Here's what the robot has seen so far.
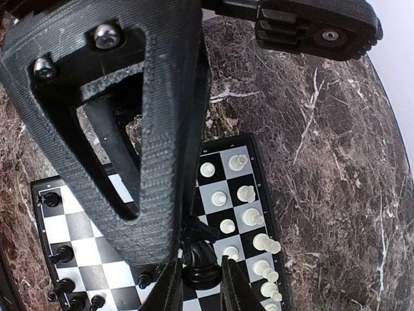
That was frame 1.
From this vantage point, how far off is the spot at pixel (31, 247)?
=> 216 mm
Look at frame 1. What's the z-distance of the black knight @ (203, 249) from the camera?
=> 82 mm
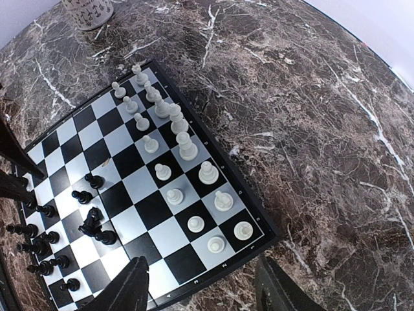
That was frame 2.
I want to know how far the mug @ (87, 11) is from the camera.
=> 325 mm
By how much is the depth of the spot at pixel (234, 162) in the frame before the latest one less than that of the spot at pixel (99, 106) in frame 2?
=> 37 mm
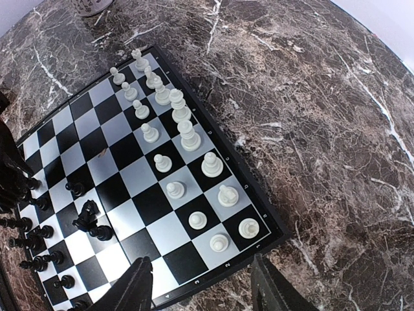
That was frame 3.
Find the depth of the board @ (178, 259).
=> 184 mm
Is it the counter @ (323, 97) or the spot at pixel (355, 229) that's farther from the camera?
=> The counter @ (323, 97)
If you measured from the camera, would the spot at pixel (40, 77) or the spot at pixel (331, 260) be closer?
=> The spot at pixel (331, 260)
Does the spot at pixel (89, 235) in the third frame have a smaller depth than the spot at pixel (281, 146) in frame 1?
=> Yes
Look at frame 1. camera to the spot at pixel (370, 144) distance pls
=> 297 mm
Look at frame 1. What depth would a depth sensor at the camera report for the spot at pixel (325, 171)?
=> 278 mm
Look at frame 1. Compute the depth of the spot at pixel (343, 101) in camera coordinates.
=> 303 mm
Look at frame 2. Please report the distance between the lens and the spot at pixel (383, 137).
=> 231 mm
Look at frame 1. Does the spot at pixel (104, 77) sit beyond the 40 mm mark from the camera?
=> Yes
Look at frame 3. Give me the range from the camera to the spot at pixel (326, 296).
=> 169 mm
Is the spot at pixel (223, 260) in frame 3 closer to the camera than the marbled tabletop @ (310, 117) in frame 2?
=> Yes
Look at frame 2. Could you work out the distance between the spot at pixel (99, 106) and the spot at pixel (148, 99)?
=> 74 mm
